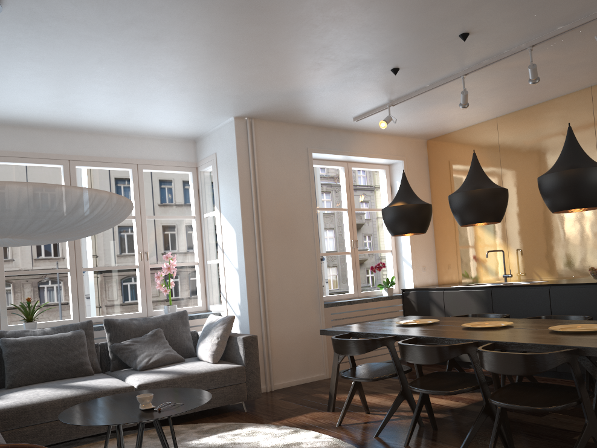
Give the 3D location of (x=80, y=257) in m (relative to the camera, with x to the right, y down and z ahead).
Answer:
(-2.19, 0.34, 5.37)

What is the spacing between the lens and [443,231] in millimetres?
6873

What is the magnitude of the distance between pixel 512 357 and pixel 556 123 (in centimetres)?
382

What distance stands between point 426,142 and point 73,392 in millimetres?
5196

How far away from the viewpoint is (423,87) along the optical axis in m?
5.03

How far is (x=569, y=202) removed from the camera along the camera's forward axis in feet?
10.3

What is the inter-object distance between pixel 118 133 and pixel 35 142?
815 millimetres

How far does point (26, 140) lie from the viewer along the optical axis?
5.24 m

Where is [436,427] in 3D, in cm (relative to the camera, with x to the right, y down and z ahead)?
(96, 141, 363)

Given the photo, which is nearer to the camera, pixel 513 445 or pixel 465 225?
pixel 513 445

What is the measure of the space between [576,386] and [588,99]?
373 centimetres

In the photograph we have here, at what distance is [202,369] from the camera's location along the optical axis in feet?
14.5

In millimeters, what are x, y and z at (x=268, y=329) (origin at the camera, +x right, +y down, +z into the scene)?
(-304, 1073, 5362)

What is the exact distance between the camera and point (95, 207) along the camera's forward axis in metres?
2.69

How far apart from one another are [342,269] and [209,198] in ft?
101

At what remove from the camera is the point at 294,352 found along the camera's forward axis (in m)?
5.55

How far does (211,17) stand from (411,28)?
138cm

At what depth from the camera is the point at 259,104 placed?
5154 millimetres

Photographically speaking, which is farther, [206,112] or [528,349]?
[206,112]

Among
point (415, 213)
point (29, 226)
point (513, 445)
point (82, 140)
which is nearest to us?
point (29, 226)

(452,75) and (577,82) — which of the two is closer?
(452,75)

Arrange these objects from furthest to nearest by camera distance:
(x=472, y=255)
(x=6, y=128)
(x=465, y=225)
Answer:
(x=472, y=255) → (x=6, y=128) → (x=465, y=225)

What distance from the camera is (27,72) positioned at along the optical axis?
403cm
